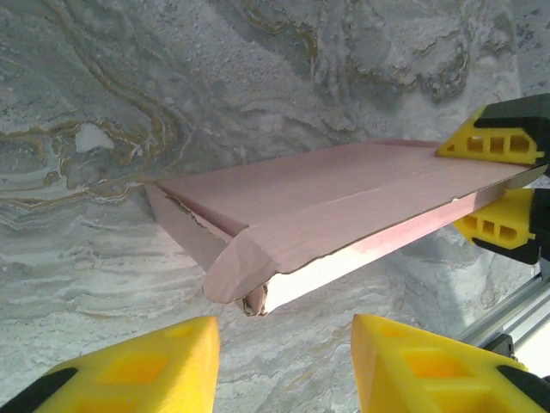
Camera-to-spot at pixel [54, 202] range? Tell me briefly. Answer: Close to 20.2cm.
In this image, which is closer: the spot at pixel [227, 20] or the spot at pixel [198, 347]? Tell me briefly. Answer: The spot at pixel [198, 347] sits closer.
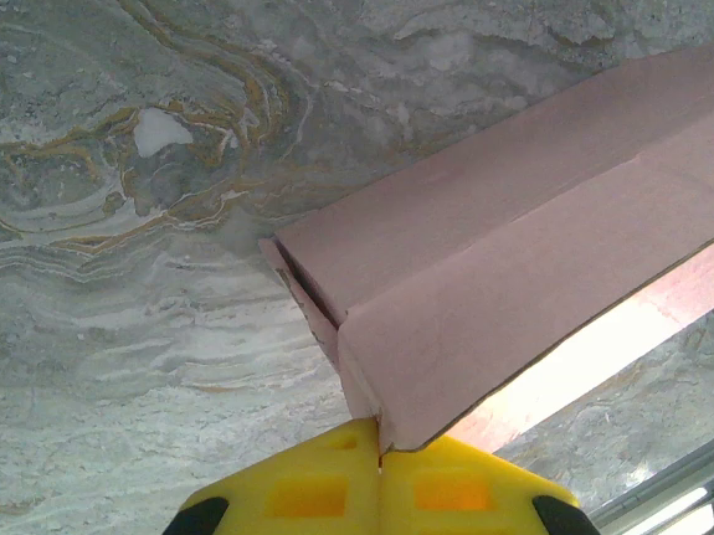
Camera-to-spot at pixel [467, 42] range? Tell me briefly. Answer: Close to 22.5cm.
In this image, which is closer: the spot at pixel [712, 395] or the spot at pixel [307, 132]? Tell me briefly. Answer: The spot at pixel [307, 132] sits closer.
